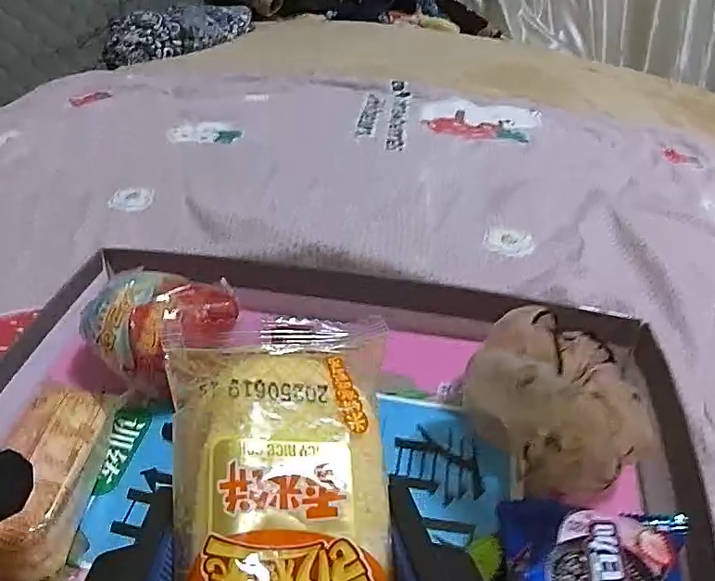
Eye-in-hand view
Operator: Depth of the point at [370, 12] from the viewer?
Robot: ~1595 mm.
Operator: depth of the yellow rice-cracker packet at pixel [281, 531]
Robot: ~92 mm.
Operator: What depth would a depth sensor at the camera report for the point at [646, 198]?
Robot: ~469 mm.
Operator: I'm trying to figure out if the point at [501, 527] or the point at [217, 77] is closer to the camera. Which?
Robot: The point at [501, 527].
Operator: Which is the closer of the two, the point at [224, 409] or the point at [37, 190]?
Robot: The point at [224, 409].
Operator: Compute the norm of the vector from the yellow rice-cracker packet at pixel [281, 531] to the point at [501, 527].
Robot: ~117 mm.
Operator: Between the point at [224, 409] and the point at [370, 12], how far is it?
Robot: ~1729 mm.
